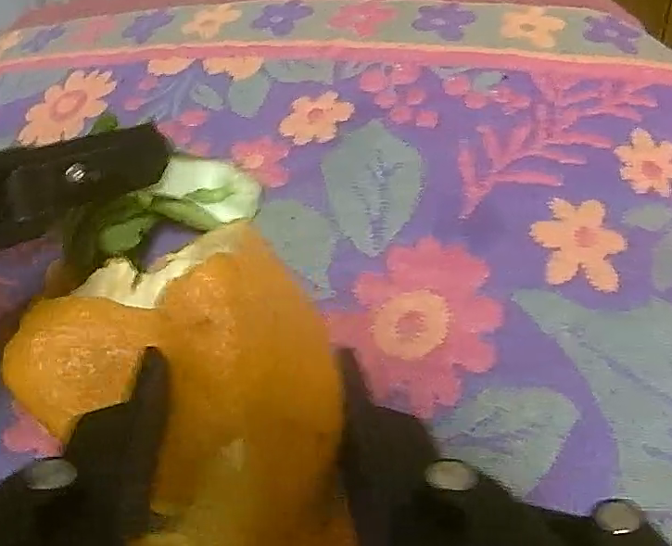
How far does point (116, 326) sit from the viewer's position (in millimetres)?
110

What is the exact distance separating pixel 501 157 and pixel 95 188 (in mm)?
125

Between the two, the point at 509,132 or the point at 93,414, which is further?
the point at 509,132

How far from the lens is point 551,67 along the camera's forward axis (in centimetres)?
20.1

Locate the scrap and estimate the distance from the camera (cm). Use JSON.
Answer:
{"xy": [182, 209], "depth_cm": 17.0}

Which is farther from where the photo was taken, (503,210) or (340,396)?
(503,210)

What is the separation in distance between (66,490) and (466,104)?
176mm

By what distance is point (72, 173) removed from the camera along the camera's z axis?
0.133 m

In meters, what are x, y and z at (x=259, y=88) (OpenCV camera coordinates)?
(-0.029, -0.073, 0.217)

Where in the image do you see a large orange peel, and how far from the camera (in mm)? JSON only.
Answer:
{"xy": [219, 417], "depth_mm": 98}

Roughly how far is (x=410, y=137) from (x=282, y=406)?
0.117 m

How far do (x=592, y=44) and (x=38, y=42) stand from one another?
0.296 m

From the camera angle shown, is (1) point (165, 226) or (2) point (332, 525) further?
(1) point (165, 226)

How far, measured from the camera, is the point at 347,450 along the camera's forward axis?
0.103m

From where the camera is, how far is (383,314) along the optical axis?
15.3 cm

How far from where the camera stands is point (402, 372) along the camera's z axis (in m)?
0.143

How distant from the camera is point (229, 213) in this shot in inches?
6.75

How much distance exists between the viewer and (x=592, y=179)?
0.551ft

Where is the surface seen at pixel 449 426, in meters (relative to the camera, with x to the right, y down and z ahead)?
(0.028, 0.037, 0.133)
